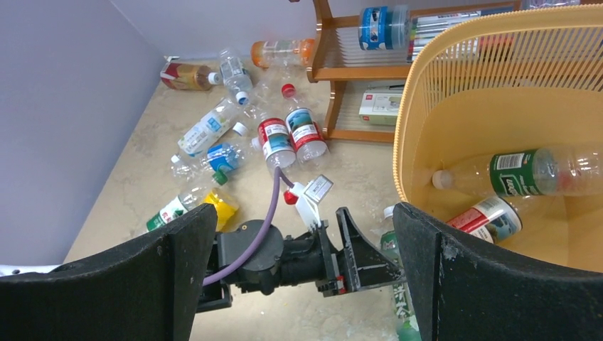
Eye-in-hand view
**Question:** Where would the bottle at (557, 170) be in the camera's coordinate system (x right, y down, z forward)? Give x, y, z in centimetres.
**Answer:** [30.6, -0.6, 37.0]

